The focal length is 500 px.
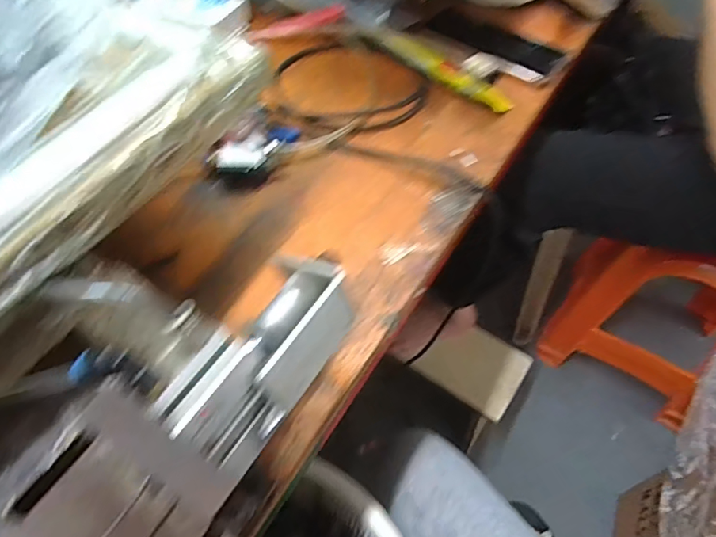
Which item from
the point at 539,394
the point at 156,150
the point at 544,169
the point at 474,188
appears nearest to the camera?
the point at 156,150

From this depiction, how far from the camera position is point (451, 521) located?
1.472ft

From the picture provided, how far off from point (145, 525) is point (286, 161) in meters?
0.30

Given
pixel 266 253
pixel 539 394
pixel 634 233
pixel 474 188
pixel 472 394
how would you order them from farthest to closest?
pixel 539 394, pixel 472 394, pixel 634 233, pixel 474 188, pixel 266 253

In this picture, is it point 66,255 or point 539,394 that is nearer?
point 66,255

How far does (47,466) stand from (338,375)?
0.17 m

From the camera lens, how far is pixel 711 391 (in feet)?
2.15

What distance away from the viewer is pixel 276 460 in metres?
0.30

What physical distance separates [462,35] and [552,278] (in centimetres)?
56.7

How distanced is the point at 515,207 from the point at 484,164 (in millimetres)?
178

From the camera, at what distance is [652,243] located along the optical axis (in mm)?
685

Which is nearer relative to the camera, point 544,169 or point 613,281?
point 544,169

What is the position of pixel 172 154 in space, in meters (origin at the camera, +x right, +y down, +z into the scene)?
(-0.103, -0.063, 0.272)

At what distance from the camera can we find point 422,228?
1.354 feet

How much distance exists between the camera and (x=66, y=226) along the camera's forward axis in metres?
0.23

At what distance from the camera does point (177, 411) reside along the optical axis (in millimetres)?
222

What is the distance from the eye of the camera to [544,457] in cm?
96.3

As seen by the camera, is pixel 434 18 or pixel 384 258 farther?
pixel 434 18

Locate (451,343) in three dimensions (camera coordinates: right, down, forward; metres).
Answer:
(0.167, 0.133, 0.884)

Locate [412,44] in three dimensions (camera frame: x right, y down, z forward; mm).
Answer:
(59, -244, 540)

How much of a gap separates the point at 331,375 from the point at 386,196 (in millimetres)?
173

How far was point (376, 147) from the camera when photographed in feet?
1.55

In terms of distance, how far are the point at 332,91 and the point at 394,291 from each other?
0.812 ft
